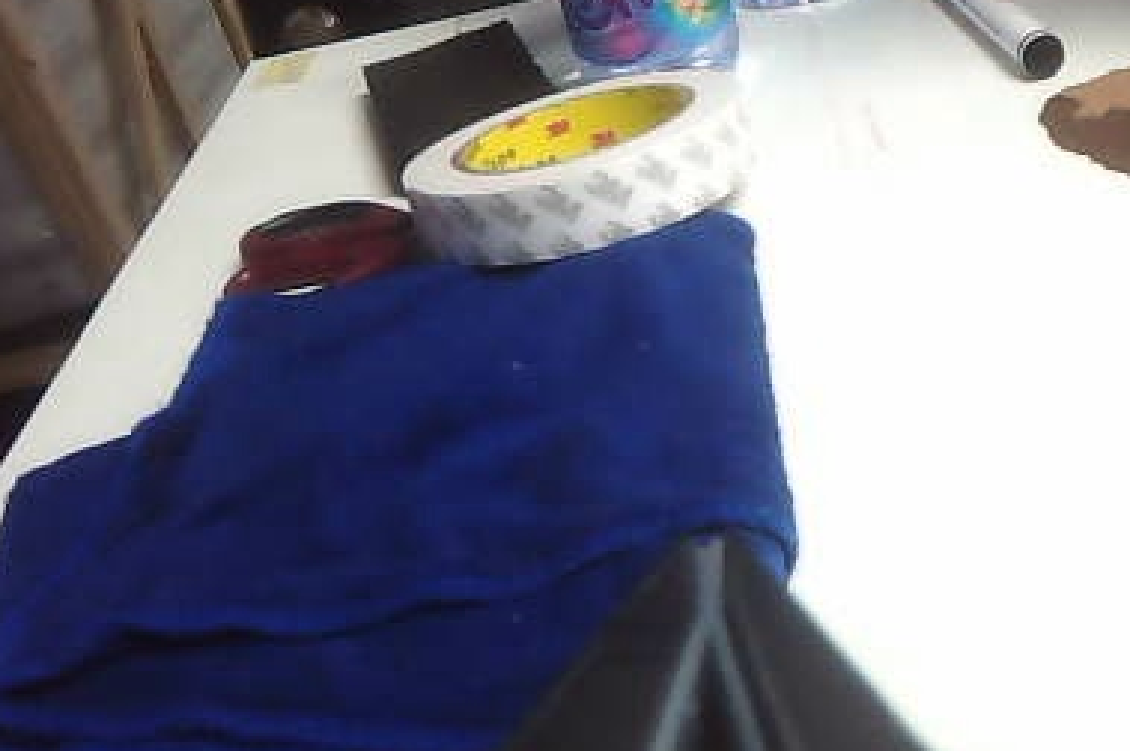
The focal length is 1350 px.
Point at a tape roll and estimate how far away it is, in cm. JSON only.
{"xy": [582, 168], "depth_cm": 40.2}
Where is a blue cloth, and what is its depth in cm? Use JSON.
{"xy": [257, 615], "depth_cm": 29.7}
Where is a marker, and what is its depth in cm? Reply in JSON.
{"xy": [1033, 49], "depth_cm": 47.0}
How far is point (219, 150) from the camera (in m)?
0.56
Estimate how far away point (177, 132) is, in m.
1.36
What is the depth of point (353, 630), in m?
0.29
